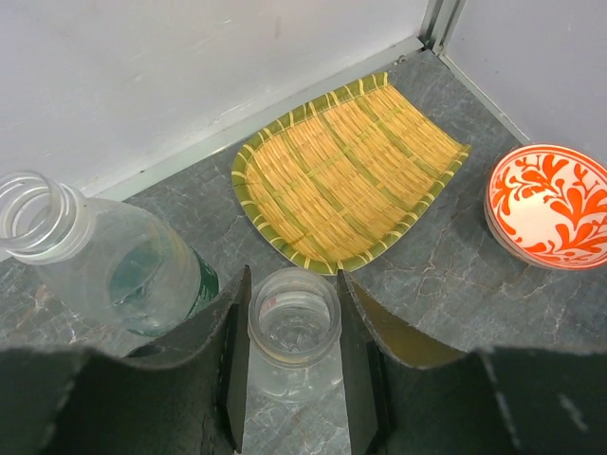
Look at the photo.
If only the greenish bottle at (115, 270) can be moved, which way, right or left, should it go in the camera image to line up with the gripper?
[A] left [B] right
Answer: B
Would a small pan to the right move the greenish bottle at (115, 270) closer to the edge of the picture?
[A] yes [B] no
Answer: A
